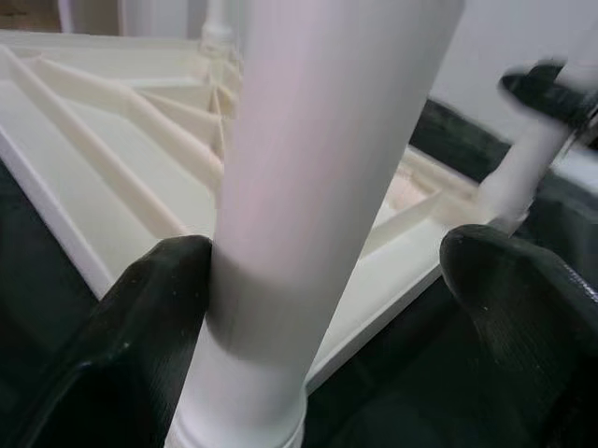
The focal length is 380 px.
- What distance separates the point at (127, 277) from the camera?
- 6.9 cm or so.
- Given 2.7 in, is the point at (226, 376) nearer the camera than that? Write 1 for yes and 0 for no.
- 0
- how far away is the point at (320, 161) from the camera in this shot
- About 6.9 cm from the camera.
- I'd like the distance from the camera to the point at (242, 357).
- I'd estimate 9.3 cm.
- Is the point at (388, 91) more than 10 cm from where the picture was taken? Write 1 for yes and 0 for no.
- 0
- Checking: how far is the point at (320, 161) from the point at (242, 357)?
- Straight line: 5.3 cm.
